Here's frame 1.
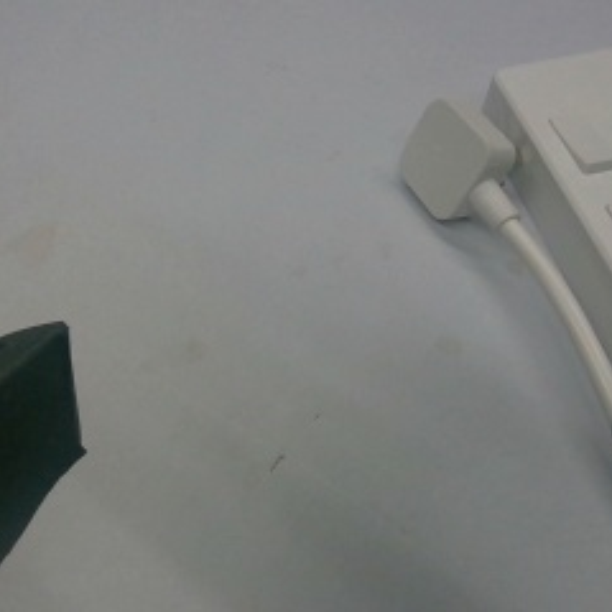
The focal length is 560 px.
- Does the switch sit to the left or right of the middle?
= right
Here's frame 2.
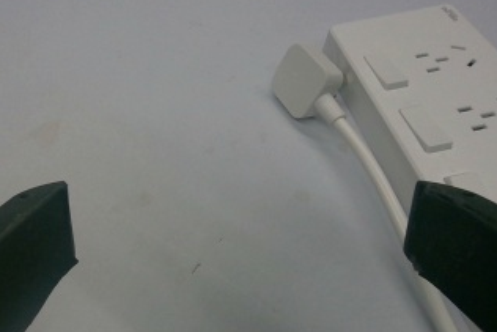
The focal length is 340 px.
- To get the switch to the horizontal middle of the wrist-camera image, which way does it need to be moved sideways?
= left
